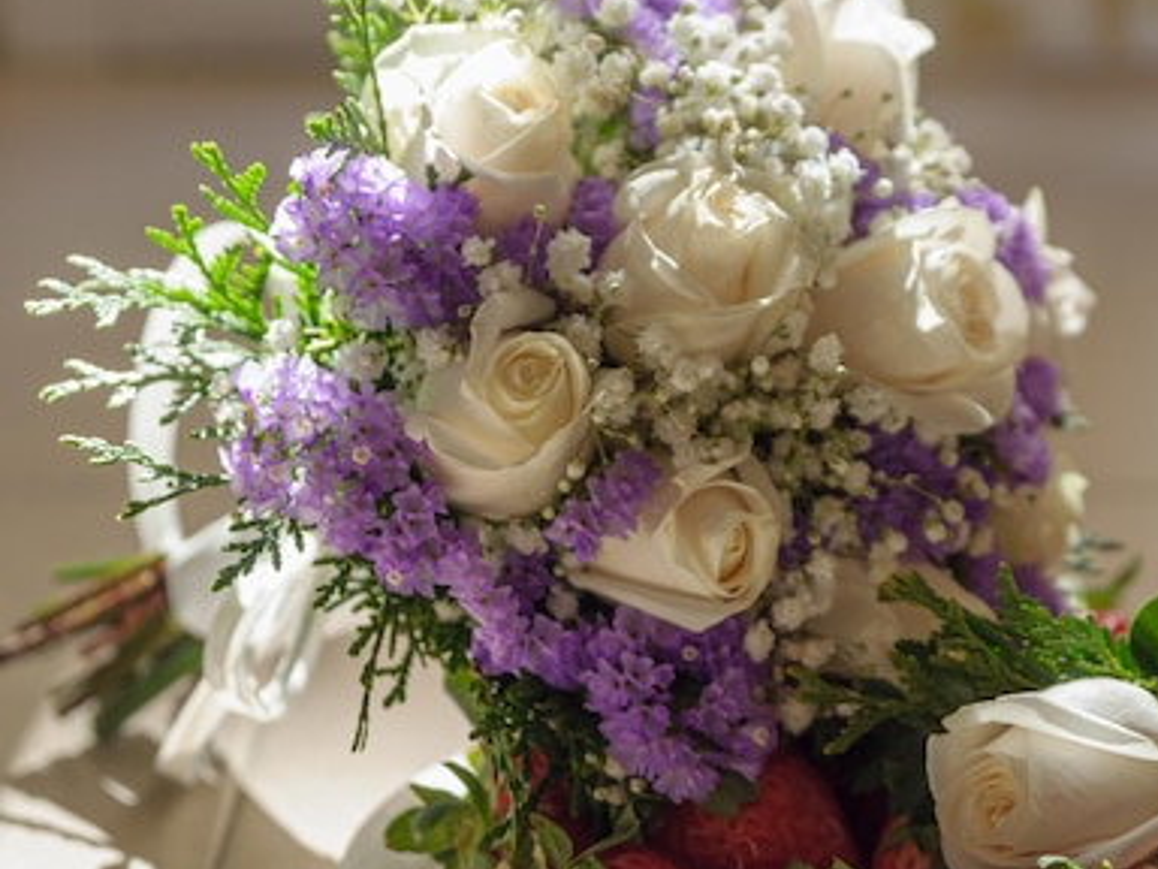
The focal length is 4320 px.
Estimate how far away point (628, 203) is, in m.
0.819
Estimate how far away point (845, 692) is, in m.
0.832
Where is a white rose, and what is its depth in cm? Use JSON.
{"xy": [1056, 783], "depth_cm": 79.0}
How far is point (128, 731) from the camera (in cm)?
101.6
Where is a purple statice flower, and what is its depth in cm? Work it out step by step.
Pixel: (342, 472)
Edges: (239, 375), (441, 562)
Size in pixels = sqrt((441 - 239)**2 + (562 - 375)**2) = 275 px
True size ~ 5.1 cm
Distance = focal length * true size / size in pixels = 4320 * 5.1 / 275 = 80.1 cm
